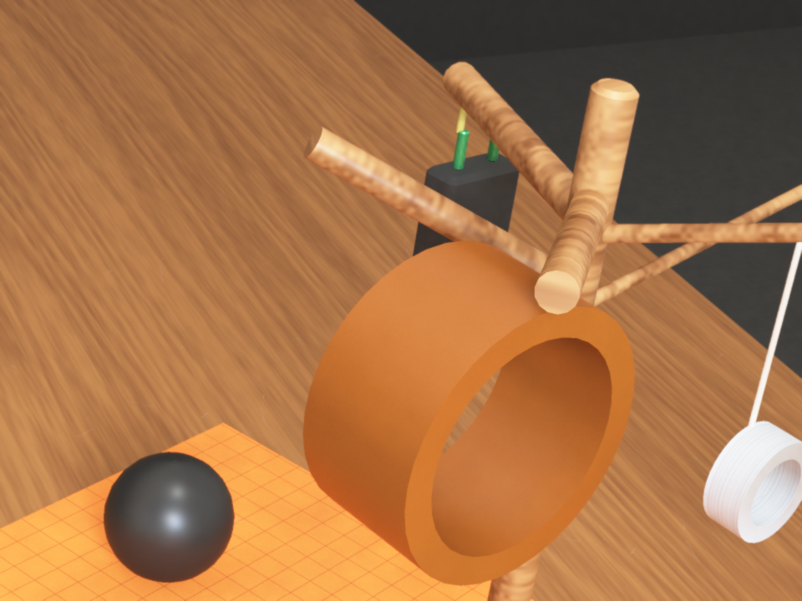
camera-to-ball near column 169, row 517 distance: 789 millimeters
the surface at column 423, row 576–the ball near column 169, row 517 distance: 131 millimeters
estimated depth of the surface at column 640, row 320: 1120 millimeters
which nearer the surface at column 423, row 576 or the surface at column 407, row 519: The surface at column 407, row 519
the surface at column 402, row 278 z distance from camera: 566 millimeters
